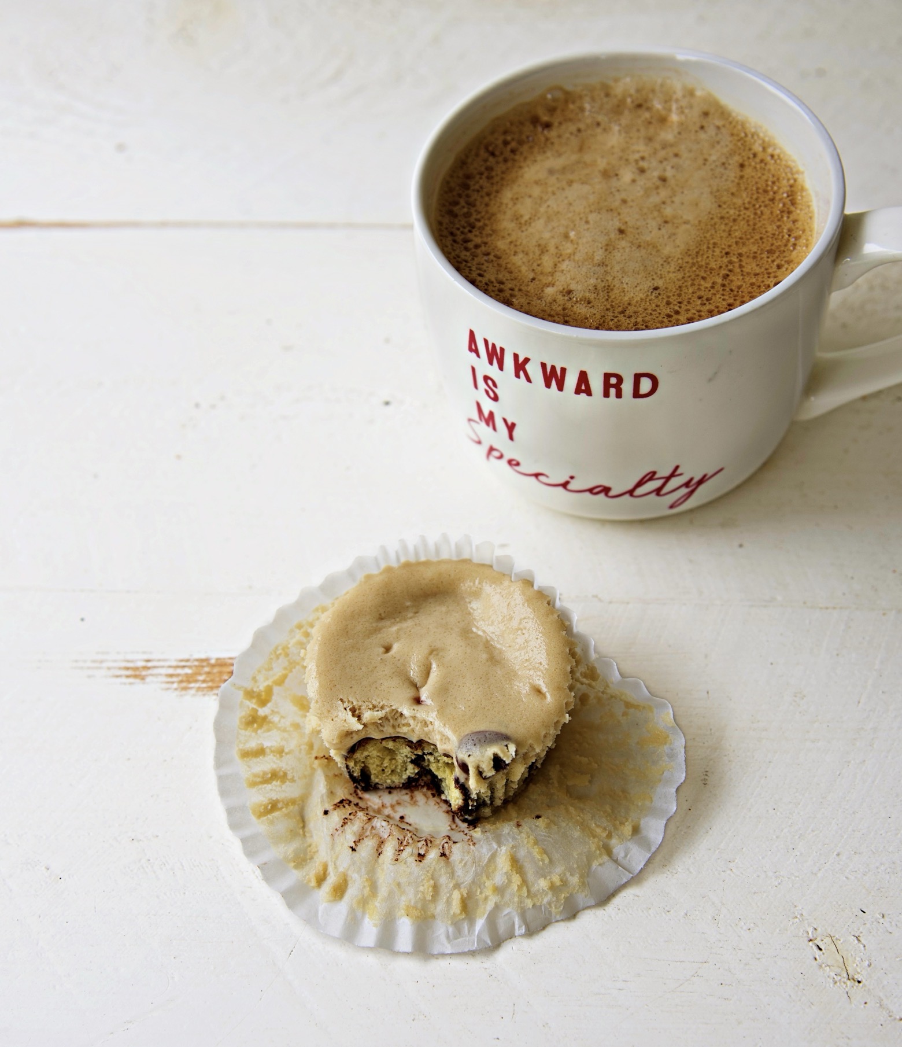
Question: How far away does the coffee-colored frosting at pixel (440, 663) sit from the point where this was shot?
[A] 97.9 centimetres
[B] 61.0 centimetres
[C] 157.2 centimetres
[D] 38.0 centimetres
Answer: [D] 38.0 centimetres

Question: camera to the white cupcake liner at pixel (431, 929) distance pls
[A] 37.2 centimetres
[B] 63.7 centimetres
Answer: [A] 37.2 centimetres

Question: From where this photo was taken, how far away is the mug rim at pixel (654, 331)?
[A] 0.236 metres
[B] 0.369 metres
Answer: [B] 0.369 metres

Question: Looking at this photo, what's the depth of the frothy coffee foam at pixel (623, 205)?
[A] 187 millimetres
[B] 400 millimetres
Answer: [B] 400 millimetres

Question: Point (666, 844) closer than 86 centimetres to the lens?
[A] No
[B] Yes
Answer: [B] Yes

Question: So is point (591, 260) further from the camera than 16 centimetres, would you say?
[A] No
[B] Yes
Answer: [B] Yes

